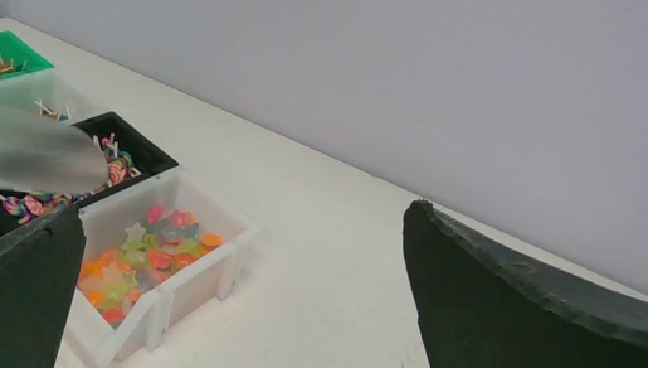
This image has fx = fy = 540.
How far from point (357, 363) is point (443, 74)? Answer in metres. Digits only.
0.346
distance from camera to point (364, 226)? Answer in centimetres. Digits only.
68.4
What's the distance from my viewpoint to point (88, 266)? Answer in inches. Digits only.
19.6
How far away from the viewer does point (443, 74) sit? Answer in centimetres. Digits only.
66.5
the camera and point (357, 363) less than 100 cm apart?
yes
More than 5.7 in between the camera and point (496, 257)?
no
